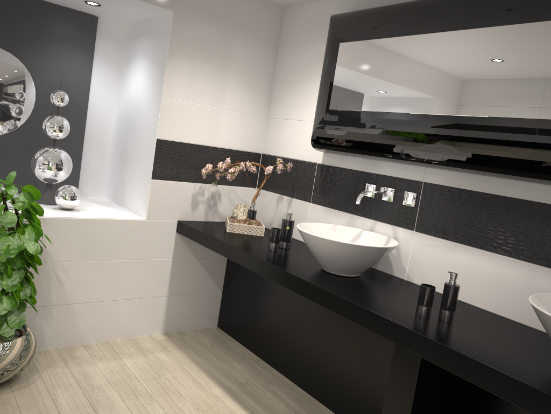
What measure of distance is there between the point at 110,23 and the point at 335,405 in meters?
3.17

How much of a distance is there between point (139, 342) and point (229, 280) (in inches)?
31.1

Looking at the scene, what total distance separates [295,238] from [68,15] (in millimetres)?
2327

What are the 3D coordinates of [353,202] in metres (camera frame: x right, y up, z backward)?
(0.49, -0.07, -3.01)

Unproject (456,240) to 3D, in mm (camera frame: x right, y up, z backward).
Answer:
(927, -250, -2449)

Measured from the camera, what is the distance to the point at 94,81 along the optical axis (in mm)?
3721

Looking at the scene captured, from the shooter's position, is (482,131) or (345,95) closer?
(482,131)

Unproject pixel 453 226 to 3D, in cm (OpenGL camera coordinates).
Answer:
(92, -18, -247)

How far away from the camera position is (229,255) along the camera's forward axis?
9.42 ft

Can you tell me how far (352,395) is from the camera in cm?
268

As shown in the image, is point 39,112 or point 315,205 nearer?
point 315,205

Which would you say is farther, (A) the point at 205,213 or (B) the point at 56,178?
(A) the point at 205,213

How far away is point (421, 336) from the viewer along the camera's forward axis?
1.82 metres

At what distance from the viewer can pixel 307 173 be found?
132 inches

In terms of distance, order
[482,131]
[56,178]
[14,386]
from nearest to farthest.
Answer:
[482,131] → [14,386] → [56,178]

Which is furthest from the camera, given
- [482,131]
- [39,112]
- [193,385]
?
[39,112]

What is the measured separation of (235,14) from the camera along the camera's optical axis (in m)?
3.43

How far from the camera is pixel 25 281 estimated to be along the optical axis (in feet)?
8.74

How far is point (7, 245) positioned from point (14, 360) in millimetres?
598

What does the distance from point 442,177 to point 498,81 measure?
624 millimetres

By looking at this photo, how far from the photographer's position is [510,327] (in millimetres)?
2090

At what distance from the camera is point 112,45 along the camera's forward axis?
376 cm

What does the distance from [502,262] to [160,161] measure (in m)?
2.18
